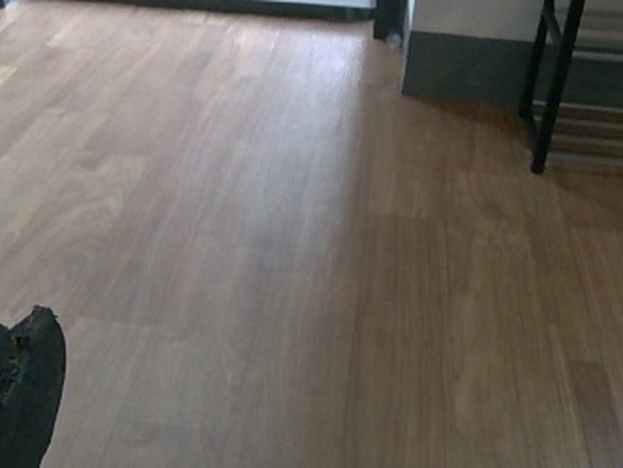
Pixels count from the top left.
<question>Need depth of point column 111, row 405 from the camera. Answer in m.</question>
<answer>0.734 m</answer>
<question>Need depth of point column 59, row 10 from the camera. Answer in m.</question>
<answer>1.644 m</answer>
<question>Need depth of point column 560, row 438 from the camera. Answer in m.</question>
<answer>0.715 m</answer>
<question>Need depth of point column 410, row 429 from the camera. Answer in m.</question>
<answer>0.723 m</answer>
